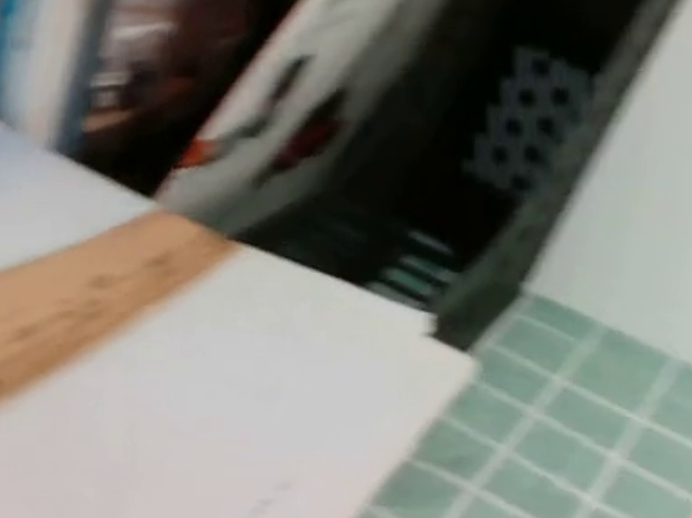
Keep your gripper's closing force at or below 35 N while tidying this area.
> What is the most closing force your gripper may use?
Your gripper may use at most 35 N of closing force.
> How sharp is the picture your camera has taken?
Blurry and soft
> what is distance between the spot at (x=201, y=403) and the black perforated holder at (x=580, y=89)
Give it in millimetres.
309 millimetres
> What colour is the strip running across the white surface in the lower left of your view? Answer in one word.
Tan
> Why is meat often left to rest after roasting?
So it keeps its juices
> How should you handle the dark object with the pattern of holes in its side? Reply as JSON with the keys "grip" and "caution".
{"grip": "hold a rim or side wall gently", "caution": "avoid squeezing the walls inward"}
